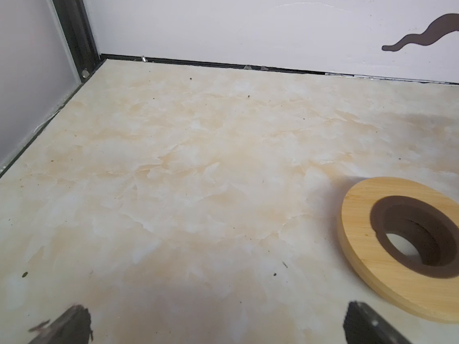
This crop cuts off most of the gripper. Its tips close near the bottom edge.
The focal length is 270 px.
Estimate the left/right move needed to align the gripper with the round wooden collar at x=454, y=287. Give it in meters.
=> 0.145 meters right.
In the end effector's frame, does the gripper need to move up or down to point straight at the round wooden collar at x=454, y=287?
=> Down.
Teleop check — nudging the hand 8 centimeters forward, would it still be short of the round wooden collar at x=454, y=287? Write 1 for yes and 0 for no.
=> 0
